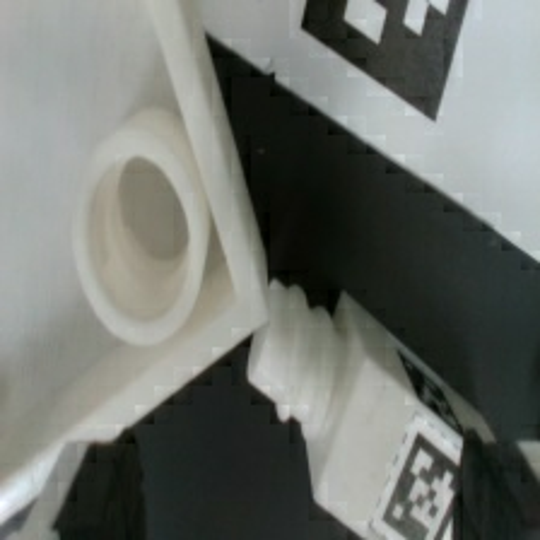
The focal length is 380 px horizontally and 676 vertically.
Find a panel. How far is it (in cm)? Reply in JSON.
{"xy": [73, 121], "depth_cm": 12.2}
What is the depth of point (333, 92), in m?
0.124
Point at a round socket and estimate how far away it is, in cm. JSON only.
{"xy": [145, 230], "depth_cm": 12.6}
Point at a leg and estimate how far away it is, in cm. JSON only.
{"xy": [362, 415], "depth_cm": 11.3}
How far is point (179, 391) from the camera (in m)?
0.142
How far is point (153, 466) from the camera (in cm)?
14.7
